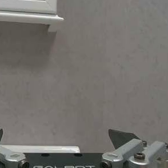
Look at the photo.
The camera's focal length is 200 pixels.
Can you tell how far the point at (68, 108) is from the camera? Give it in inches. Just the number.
25.5
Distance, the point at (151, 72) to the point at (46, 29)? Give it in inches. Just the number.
15.4
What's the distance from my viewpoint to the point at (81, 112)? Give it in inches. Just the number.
26.0
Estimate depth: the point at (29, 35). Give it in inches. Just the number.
24.1
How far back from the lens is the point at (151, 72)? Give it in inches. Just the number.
28.8
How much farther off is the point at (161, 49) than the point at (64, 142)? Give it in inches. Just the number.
4.0
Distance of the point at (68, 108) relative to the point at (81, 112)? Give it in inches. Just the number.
1.8
